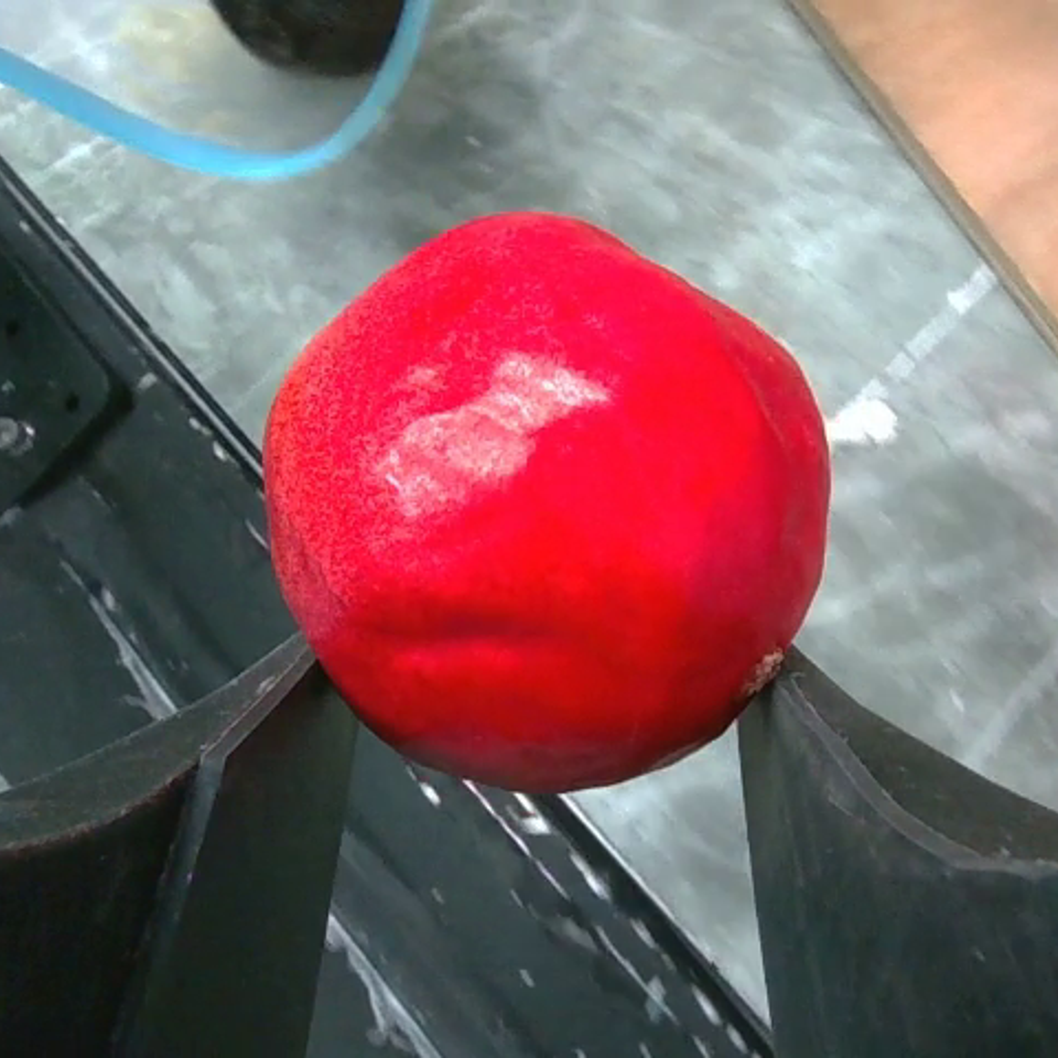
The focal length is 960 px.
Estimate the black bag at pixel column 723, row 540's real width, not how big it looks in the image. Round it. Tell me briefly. This photo doesn't show any black bag.
Locate the fruit with one point. column 545, row 499
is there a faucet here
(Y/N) N.
